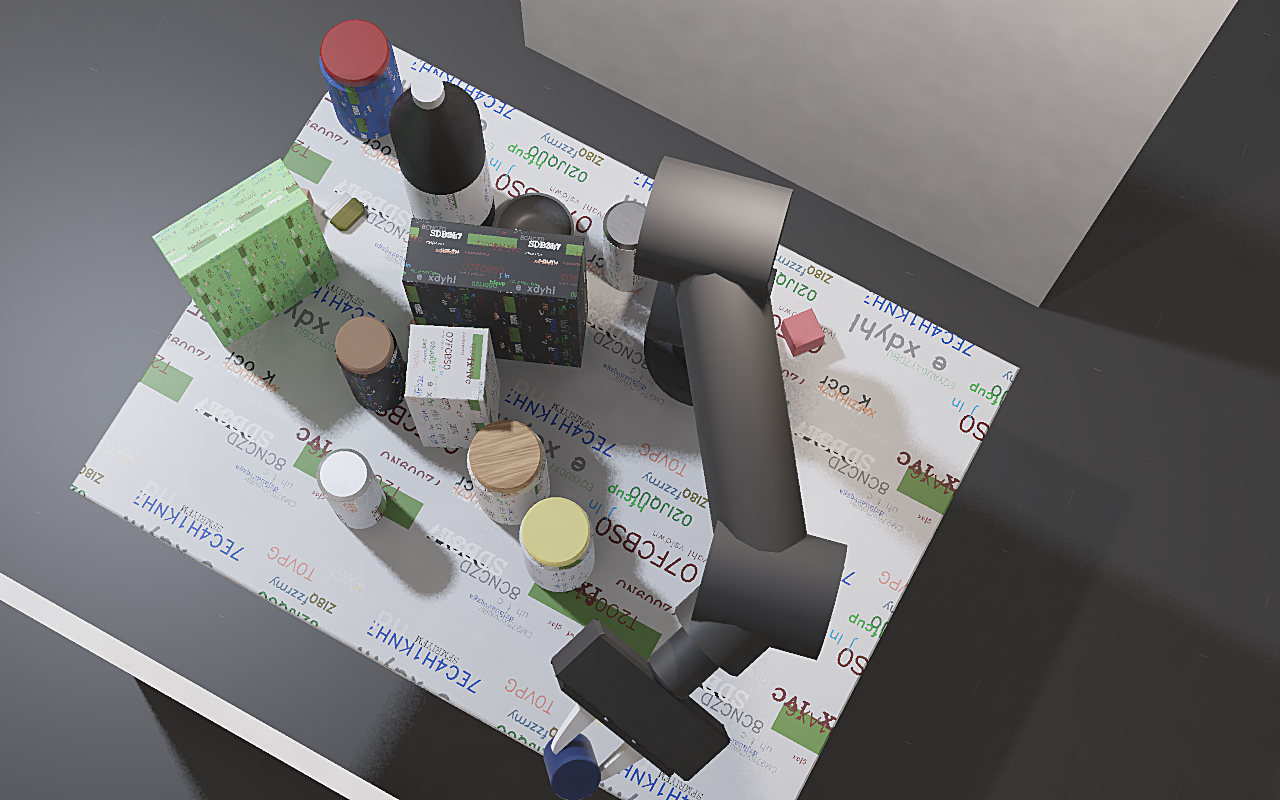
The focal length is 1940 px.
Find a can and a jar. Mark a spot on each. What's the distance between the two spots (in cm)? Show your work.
Can: at (351, 488), depth ≈ 187.0 cm
Jar: at (508, 470), depth ≈ 186.2 cm
Offset across the image ≈ 15.2 cm
Depth offset = 187.0 - 186.2 = 0.8 cm
Distance = √(offset across the image² + depth offset²) = √(15.2² + 0.8²) = 15.2 cm
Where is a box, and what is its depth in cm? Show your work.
Pixel: (249, 252)
Opposite edges: (188, 291), (313, 213)
Apparent size = √((313 - 188)² + (291 - 213)²) = 147 px
Physical size ≈ 14.1 cm
Depth = focal length × physical size / apparent size = 1940 × 14.1 / 147 = 186.1 cm
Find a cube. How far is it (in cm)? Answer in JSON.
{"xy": [802, 332], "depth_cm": 202.3}
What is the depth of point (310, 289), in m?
2.053
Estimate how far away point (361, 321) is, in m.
1.903
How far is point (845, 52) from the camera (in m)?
2.332
